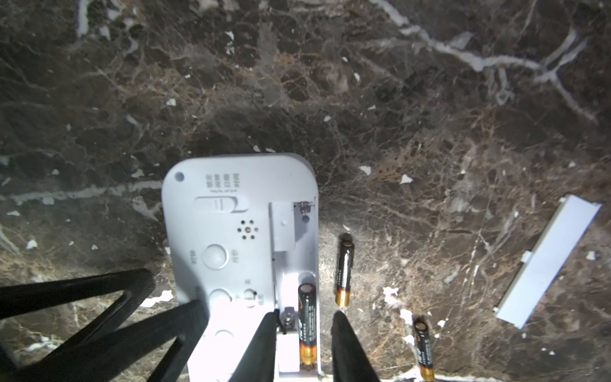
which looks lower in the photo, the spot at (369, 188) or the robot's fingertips The robot's fingertips.
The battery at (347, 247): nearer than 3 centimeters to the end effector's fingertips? Nope.
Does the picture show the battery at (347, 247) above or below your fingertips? Above.
